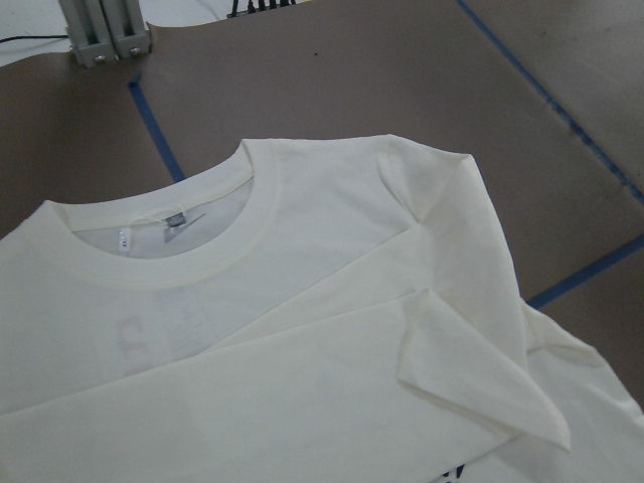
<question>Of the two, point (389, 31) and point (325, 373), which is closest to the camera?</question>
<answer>Point (325, 373).</answer>
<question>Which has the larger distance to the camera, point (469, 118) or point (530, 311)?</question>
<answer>Point (469, 118).</answer>
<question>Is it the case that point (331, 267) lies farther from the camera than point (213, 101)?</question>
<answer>Nope.</answer>
